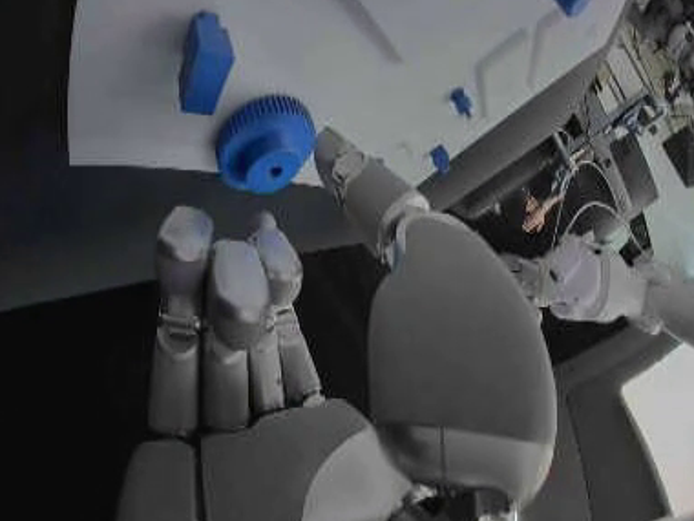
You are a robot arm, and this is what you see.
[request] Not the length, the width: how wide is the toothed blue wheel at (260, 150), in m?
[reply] Just about 0.056 m.
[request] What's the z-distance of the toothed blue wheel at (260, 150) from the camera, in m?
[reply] Its depth is about 0.120 m.
